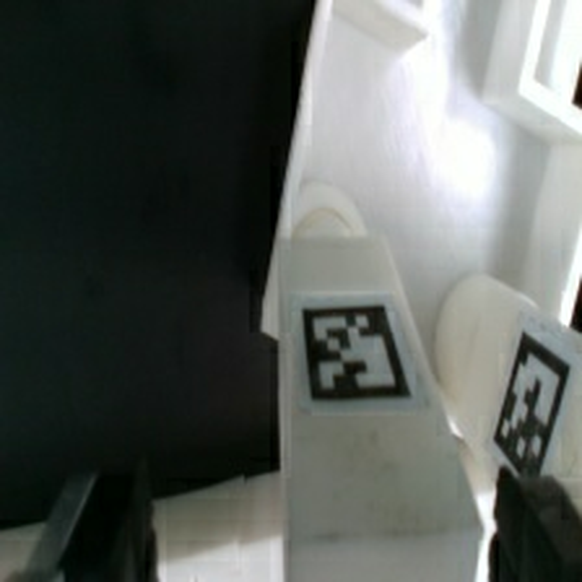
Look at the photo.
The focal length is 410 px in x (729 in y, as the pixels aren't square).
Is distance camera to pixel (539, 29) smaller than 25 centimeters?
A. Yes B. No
A
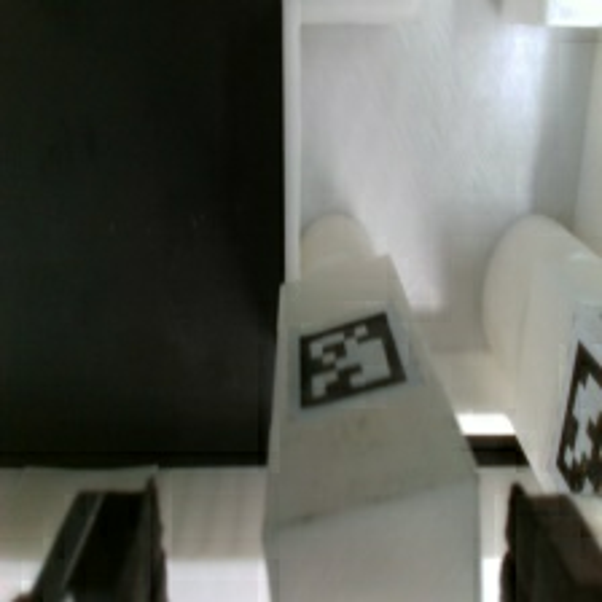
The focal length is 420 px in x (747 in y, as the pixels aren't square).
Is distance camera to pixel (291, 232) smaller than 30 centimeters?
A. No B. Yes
B
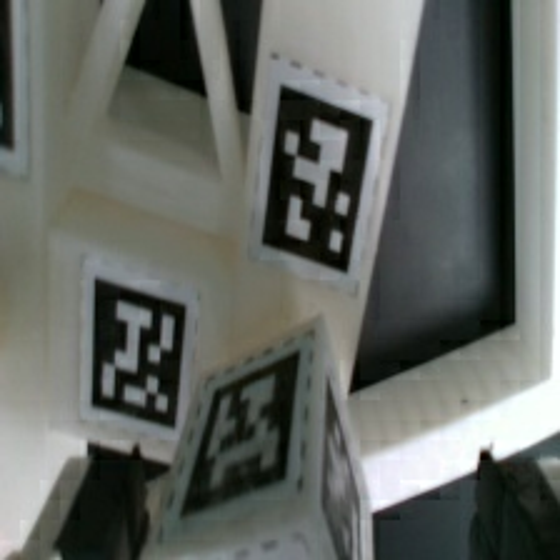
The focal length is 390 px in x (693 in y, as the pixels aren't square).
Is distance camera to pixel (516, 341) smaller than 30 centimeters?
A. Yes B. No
A
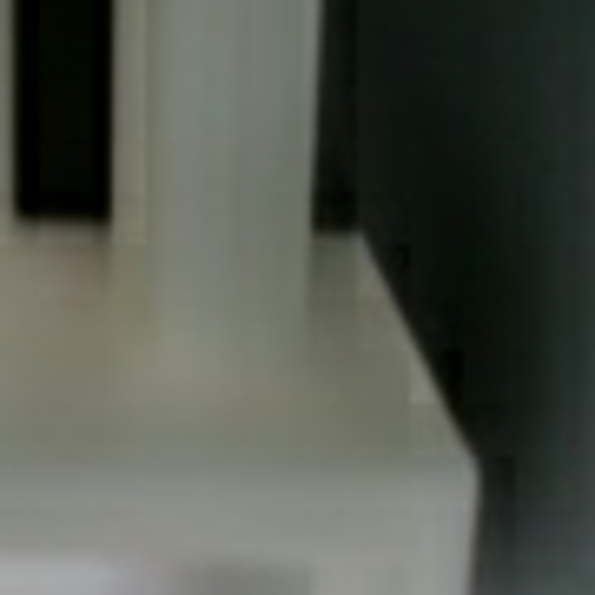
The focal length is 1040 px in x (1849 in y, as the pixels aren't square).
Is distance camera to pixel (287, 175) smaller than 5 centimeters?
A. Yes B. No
B
